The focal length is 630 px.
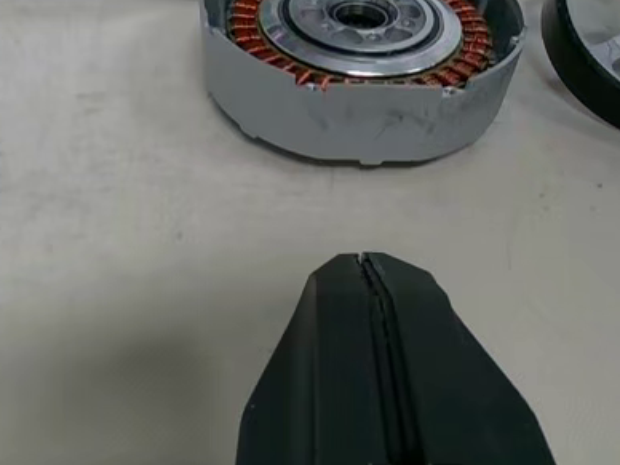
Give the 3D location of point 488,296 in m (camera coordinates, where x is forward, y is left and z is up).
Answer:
(0.144, -0.041, -0.015)

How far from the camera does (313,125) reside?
0.515 ft

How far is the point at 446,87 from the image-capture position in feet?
0.502

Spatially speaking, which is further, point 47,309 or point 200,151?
point 200,151

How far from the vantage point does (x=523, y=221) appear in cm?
16.1

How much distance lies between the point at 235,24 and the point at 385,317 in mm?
126

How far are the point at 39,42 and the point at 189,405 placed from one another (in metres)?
0.139

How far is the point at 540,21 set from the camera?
230 mm

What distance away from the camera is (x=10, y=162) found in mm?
163

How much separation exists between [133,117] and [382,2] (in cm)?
8.0

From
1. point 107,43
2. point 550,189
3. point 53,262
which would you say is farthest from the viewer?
point 107,43

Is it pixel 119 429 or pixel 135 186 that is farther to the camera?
pixel 135 186

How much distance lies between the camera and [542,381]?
0.427 feet

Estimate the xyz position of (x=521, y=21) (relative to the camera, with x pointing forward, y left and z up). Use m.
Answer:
(0.176, -0.060, 0.060)

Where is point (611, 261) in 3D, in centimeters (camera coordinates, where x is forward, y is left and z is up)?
(15.4, -7.4, -0.7)

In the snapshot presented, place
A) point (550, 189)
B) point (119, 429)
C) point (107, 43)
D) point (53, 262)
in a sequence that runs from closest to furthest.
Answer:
1. point (119, 429)
2. point (53, 262)
3. point (550, 189)
4. point (107, 43)

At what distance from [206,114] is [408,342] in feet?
0.416

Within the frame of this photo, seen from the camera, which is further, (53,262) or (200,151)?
(200,151)

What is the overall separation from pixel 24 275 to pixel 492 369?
0.108m

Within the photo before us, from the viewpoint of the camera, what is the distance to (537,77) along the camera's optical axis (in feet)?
0.676

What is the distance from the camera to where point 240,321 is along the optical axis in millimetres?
135

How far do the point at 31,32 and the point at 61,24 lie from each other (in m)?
0.010

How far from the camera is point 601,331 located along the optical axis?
0.458 feet
